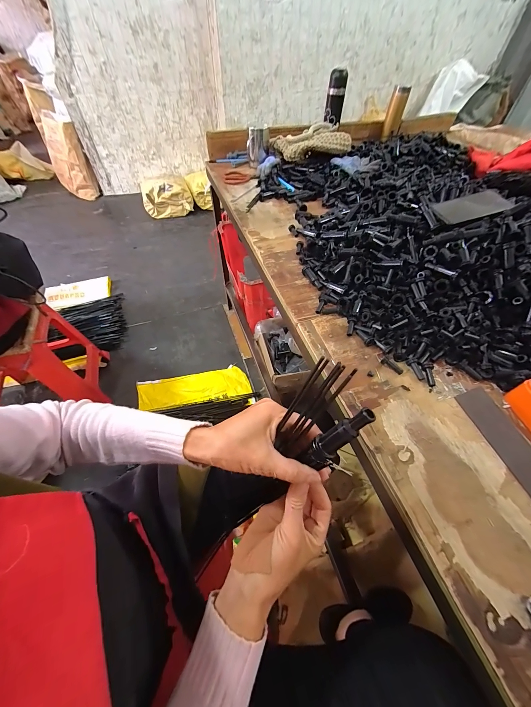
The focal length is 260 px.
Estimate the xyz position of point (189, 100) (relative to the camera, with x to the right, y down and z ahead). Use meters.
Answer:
(-0.591, -1.981, 2.047)

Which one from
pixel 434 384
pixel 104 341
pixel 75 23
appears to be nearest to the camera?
pixel 434 384

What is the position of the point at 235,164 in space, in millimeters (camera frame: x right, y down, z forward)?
(-113, -706, 978)

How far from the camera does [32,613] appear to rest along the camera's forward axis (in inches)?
6.46

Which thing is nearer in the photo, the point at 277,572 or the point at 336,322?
the point at 277,572

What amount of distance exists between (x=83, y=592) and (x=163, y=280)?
1.68 metres

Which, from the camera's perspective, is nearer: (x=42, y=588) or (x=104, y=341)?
(x=42, y=588)

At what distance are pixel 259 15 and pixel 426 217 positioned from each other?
230.3cm

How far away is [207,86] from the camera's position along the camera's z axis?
6.640 ft

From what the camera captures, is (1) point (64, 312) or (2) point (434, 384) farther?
(1) point (64, 312)

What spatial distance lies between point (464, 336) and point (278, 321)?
32.11 inches

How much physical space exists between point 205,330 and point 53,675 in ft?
4.54

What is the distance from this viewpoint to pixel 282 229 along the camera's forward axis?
713 mm

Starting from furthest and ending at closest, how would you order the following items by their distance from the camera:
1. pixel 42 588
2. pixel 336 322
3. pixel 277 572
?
pixel 336 322 > pixel 277 572 > pixel 42 588

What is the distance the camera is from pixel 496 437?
0.36m

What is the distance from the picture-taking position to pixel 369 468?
0.37 m

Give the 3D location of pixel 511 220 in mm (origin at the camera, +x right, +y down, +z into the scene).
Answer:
(477, -259, 508)

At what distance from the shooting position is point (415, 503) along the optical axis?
32.7 cm

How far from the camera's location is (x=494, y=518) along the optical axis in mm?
318

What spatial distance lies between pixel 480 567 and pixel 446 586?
4.5cm

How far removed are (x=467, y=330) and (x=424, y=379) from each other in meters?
0.12

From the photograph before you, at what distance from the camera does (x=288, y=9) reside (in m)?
1.72

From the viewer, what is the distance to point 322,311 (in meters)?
0.52
